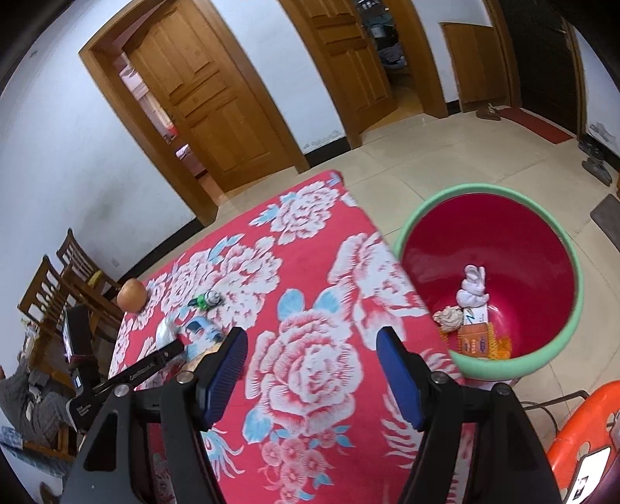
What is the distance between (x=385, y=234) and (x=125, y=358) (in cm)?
101.0

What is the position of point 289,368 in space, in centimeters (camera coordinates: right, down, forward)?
(-1.9, 8.8, 20.0)

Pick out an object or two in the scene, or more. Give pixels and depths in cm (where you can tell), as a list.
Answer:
- orange stool (580, 438)
- orange wrapper (476, 341): 29.8 cm
- white tissue (472, 289): 35.7 cm

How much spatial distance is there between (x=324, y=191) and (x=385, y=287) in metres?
0.208

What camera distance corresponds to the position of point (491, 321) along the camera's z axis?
34.5 centimetres

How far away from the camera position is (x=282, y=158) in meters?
1.794

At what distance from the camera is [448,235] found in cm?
30.6

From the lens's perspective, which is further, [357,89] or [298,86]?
[357,89]

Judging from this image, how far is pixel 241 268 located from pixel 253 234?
2.73 inches

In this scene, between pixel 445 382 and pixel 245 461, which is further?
pixel 245 461

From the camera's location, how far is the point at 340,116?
144.8 cm

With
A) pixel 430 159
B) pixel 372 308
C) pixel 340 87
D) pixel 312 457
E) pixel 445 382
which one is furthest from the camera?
pixel 340 87

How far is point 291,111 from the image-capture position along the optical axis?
4.475 ft

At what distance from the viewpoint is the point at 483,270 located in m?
0.342

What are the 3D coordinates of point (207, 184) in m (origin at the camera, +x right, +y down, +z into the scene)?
(-1.229, -1.018, 2.522)

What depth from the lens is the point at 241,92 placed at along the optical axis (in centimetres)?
134.6

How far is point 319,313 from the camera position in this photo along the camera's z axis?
22.4 cm

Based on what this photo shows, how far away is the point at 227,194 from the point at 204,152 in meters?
0.479
